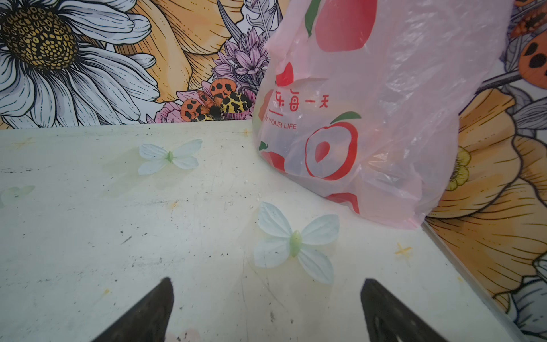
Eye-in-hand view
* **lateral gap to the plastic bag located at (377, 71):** Right: 9.1cm
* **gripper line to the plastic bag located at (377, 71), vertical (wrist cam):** Up: 9.2cm
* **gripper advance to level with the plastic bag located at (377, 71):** 11.4cm
